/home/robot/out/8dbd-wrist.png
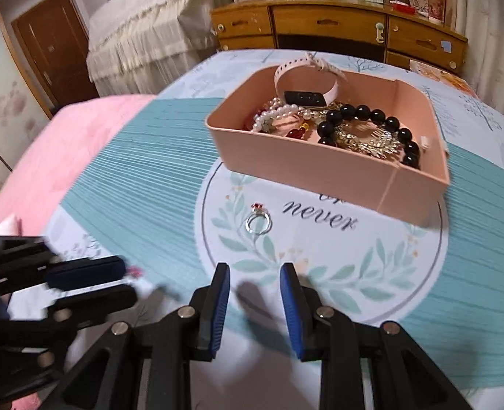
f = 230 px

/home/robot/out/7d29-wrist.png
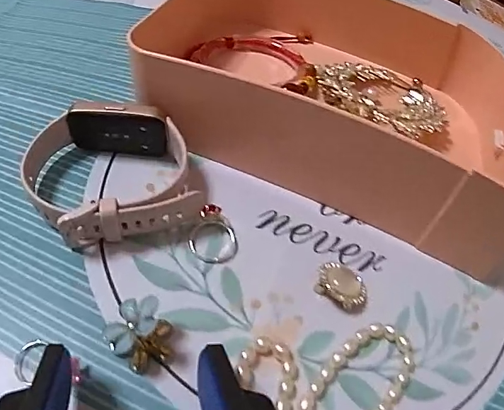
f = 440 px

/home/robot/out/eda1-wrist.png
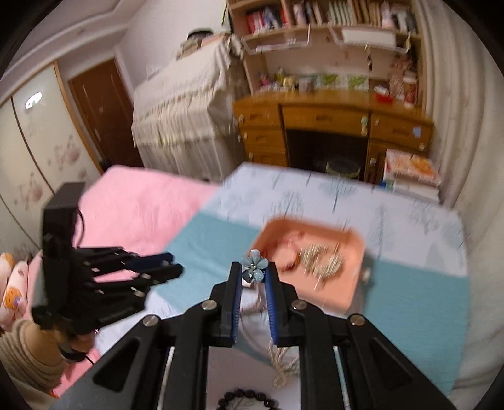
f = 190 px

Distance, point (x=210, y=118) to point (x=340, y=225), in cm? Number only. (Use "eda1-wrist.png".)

114.9

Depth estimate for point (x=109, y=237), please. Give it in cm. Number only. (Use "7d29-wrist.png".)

15.0

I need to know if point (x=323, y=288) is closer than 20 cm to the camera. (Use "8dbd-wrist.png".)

Yes.

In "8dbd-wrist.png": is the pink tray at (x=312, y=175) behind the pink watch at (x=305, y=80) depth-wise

No.

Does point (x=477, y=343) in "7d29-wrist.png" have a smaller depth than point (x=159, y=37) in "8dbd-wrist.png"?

Yes.

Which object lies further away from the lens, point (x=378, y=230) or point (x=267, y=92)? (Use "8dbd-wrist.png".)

point (x=267, y=92)

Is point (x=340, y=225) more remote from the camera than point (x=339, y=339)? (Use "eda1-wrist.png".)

Yes.

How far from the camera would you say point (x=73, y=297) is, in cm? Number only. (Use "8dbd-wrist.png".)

8.4

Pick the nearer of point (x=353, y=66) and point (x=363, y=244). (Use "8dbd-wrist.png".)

point (x=363, y=244)

